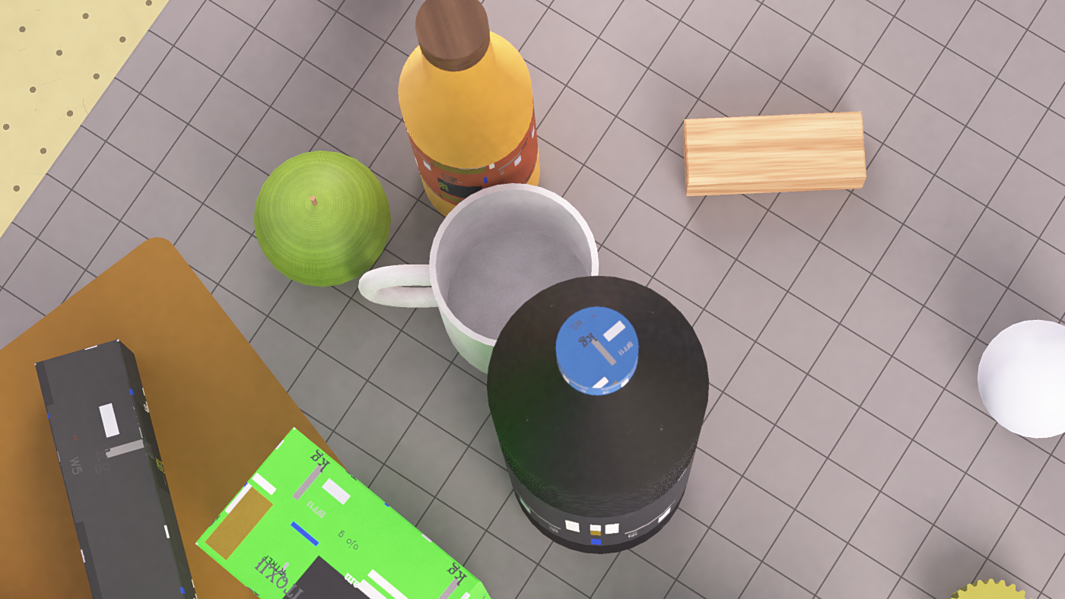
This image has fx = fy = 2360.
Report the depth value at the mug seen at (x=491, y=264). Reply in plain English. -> Close to 1178 mm.
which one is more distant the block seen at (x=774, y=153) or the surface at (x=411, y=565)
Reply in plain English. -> The block seen at (x=774, y=153) is the more distant one.
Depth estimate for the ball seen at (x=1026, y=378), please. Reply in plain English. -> 1107 mm or so.
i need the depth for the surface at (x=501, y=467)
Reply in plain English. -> Close to 1161 mm.
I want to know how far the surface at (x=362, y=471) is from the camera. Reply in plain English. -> Roughly 1163 mm from the viewpoint.
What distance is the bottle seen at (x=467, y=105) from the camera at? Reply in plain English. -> It's 1020 mm away.
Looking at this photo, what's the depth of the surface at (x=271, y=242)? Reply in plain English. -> About 1137 mm.
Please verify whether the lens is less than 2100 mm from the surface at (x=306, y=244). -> yes
